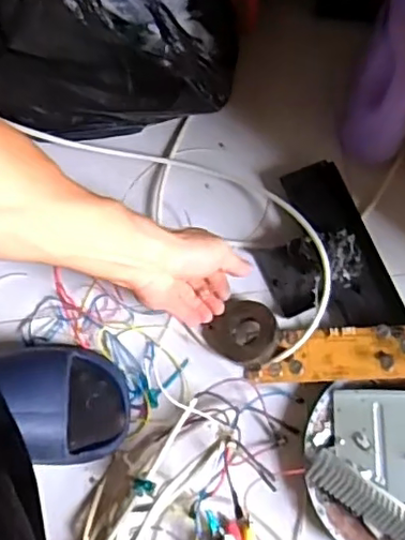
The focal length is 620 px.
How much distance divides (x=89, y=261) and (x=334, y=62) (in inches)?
21.03

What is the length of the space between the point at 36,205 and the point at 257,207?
1.176 feet

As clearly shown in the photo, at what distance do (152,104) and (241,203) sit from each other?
0.510 ft

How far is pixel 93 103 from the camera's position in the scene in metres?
0.692

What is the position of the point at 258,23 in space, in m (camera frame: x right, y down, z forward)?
(0.073, -0.325, 0.780)

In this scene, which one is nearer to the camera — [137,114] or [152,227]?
[152,227]

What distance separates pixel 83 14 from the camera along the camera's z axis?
21.53 inches

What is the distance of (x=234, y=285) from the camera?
70.3 cm

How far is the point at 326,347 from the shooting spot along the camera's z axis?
0.666 m

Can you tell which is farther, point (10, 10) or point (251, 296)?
point (251, 296)

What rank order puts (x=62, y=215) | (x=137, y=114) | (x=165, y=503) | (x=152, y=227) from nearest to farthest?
1. (x=62, y=215)
2. (x=152, y=227)
3. (x=165, y=503)
4. (x=137, y=114)

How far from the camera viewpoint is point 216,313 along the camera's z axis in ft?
2.229

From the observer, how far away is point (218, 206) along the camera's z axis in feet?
2.409

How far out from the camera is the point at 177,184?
29.03 inches

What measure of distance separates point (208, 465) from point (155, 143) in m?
0.363

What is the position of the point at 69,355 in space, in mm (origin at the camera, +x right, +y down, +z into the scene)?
(-134, 83, 647)

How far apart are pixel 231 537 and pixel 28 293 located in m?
0.331

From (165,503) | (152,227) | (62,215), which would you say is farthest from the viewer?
(165,503)

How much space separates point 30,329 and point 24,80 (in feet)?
0.896

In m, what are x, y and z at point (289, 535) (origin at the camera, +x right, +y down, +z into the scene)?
(0.088, 0.261, 0.649)

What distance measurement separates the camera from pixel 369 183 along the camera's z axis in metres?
0.714

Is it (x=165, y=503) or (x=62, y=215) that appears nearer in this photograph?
(x=62, y=215)

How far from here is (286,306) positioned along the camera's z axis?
2.285ft
